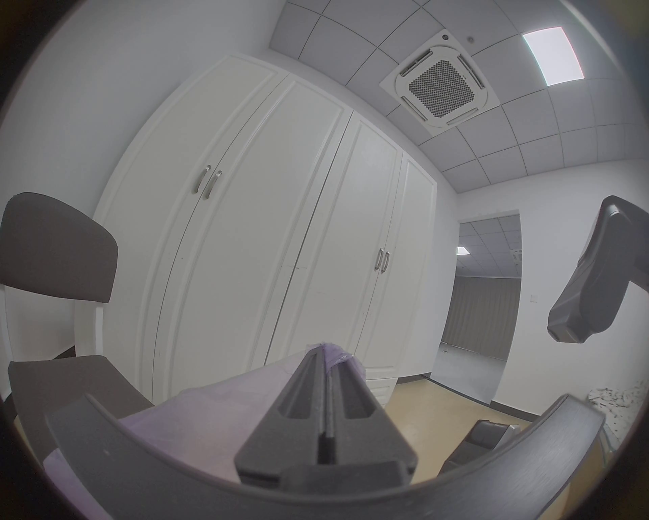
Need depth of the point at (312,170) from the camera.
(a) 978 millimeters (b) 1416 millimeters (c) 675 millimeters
(c) 675 millimeters
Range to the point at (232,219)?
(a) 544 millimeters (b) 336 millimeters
(a) 544 millimeters
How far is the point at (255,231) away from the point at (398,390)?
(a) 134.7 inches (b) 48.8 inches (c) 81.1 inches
(c) 81.1 inches
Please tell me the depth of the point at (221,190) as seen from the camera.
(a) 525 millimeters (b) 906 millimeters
(a) 525 millimeters
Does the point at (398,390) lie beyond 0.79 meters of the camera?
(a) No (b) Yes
(b) Yes
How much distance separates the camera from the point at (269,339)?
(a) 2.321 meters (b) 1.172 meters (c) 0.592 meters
(c) 0.592 meters
